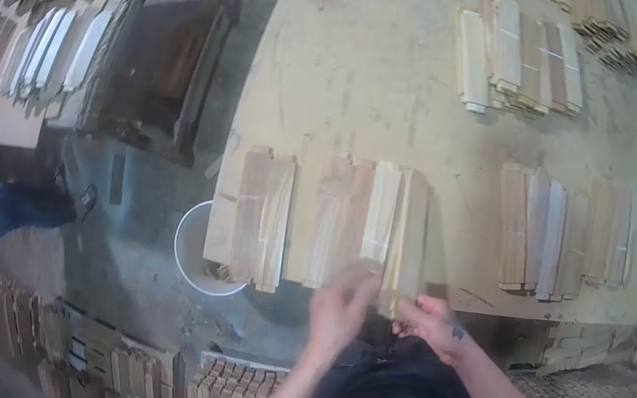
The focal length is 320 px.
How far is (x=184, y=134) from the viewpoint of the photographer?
129.5 cm

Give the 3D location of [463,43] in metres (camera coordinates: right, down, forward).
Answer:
(0.278, -0.316, 0.533)

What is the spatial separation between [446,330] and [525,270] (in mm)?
238

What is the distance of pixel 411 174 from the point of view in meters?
0.497

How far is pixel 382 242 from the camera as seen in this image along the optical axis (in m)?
0.519

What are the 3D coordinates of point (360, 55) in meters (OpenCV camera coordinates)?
(0.072, -0.274, 0.556)

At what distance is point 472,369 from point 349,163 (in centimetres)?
38.5

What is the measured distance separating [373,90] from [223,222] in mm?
356

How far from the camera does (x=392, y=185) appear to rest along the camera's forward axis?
0.533 m

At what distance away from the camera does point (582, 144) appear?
50.7 cm

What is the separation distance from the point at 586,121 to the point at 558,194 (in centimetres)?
20.1

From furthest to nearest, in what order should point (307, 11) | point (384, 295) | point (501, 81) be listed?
1. point (307, 11)
2. point (501, 81)
3. point (384, 295)

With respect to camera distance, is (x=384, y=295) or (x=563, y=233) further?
(x=563, y=233)

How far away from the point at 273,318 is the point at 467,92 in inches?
45.46

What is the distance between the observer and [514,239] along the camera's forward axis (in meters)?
0.498

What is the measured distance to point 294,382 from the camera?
37.6 cm

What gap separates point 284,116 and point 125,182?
1.240 metres

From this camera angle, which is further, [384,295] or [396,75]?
[396,75]

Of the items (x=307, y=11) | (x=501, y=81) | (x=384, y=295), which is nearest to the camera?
(x=384, y=295)

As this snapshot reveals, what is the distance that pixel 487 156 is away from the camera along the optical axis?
1.748 feet

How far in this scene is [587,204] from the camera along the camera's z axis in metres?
0.499

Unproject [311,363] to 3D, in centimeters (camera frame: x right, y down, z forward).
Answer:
(-1.4, 21.5, 37.9)

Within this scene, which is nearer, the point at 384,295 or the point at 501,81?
the point at 384,295
